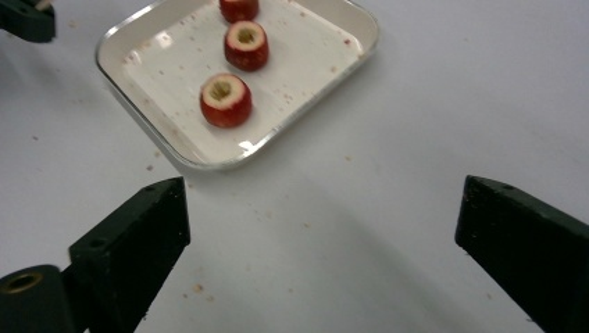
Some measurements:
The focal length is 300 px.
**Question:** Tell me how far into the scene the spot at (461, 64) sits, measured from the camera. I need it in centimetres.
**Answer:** around 19.2 cm

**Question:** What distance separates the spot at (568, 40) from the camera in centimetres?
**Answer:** around 19.2 cm

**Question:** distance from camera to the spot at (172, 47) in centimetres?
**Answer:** around 22.0 cm

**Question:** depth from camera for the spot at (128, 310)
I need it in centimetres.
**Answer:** around 6.4 cm

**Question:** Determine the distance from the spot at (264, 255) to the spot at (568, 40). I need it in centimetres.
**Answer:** around 23.2 cm

